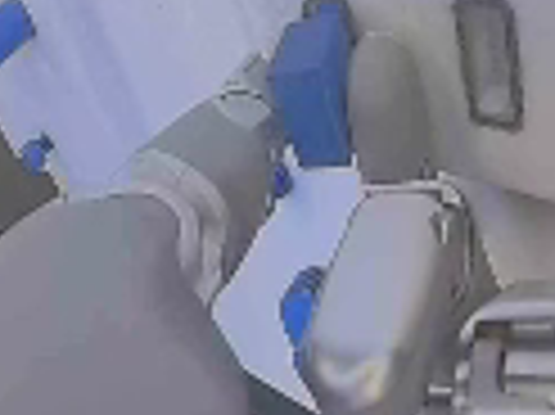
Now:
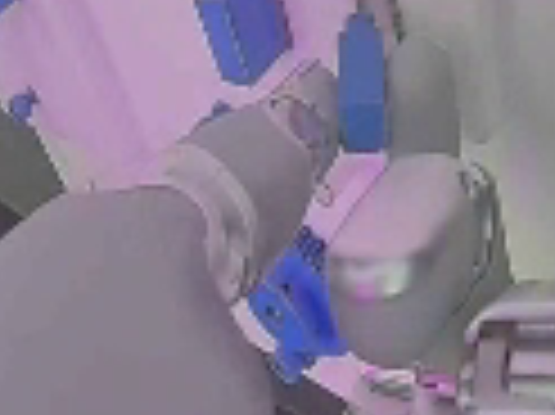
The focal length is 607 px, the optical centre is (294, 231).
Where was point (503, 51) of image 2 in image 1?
out of view
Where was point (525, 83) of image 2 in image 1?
out of view
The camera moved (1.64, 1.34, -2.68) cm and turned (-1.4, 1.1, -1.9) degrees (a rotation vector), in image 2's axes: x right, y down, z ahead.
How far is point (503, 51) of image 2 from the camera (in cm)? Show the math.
In image 1: out of view, so can't triangulate
Depth by eye: about 12.8 cm
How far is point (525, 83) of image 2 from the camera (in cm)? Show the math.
In image 1: out of view, so can't triangulate
Depth by eye: about 12.9 cm
